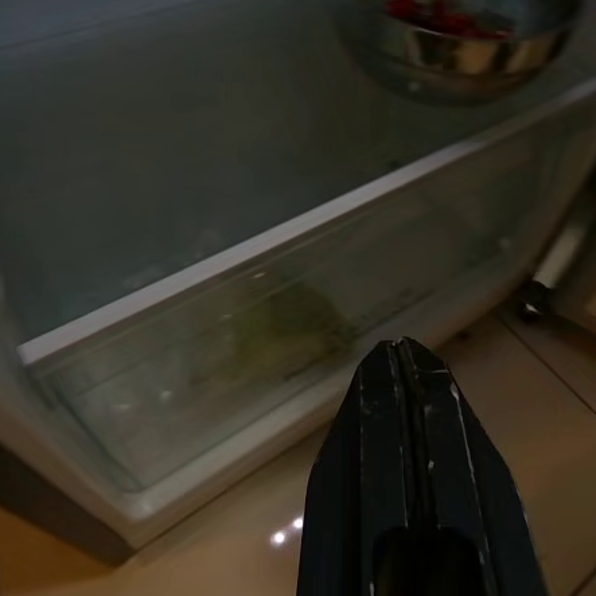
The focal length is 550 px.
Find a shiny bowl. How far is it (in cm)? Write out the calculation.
Position in the image: (427, 65)
Opposite edges: (342, 37), (568, 37)
Size in the image = 568 - 342 = 226 px
True size ≈ 14.1 cm
Depth = focal length × true size / size in the image = 550 × 14.1 / 226 = 34.3 cm
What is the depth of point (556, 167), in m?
0.512
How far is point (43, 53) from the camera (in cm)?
41.8
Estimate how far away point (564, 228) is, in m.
0.622
